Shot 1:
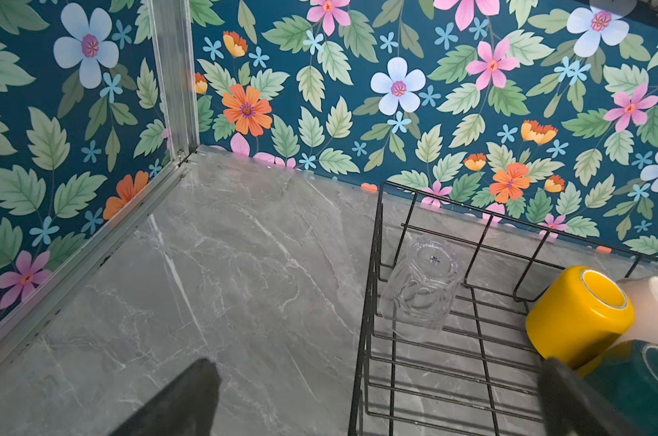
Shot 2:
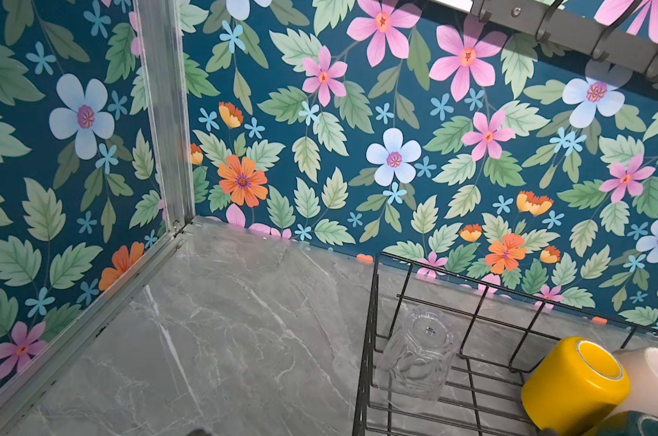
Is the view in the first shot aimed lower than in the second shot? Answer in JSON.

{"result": "yes"}

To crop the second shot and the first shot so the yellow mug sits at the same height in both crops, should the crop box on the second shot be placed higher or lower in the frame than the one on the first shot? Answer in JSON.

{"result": "lower"}

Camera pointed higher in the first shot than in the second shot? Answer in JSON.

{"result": "no"}

